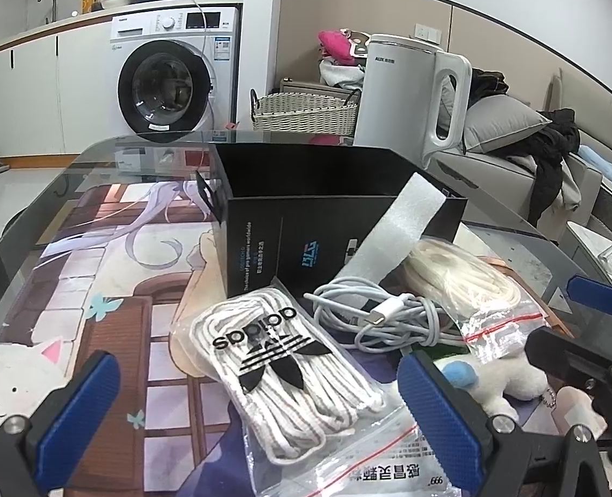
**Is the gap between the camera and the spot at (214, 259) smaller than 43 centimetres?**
yes

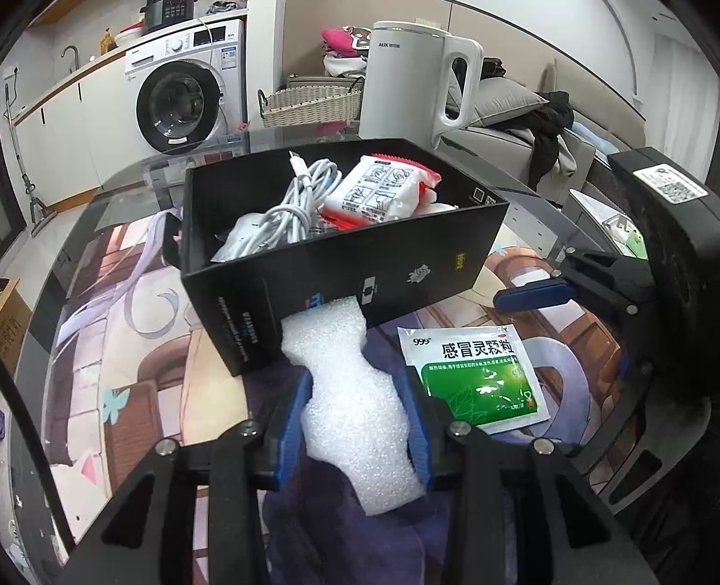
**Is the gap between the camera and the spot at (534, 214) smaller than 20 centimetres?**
no

